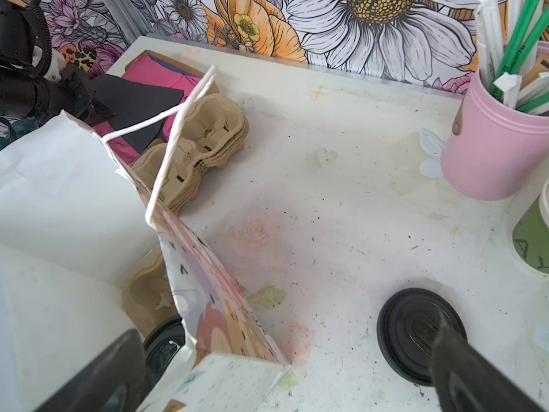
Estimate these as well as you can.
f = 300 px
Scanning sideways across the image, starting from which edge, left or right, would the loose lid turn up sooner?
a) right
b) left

a) right

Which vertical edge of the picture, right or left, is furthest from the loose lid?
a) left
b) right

a) left

